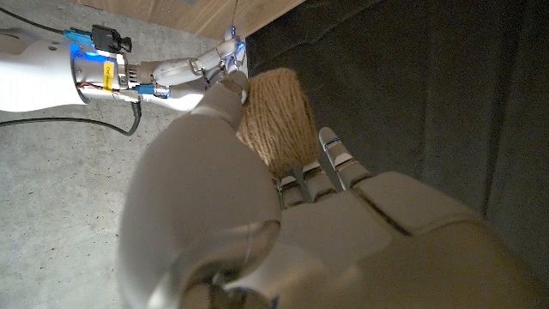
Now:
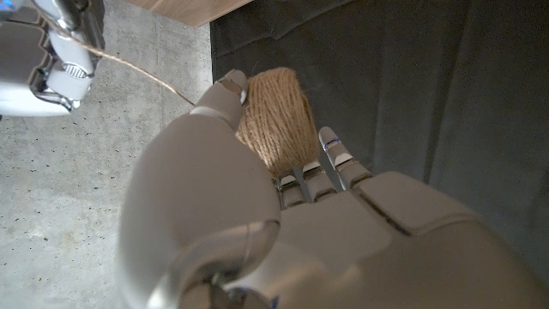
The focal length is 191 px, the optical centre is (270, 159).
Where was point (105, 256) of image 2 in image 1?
hidden
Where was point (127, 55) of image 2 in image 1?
hidden
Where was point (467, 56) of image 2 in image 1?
[531, 32]
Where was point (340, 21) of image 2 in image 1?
[379, 18]
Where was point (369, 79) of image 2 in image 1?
[413, 70]
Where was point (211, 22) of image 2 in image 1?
[247, 38]
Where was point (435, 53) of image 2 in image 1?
[490, 34]
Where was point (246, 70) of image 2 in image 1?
hidden
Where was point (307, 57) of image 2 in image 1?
[344, 57]
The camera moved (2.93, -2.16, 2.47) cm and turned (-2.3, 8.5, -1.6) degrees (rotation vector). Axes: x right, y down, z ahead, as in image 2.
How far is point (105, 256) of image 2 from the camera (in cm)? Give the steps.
Same point in image 1: hidden, so can't triangulate
Depth ≈ 75.0 cm
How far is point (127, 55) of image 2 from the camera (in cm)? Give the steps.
Same point in image 1: hidden, so can't triangulate
Depth ≈ 67.2 cm
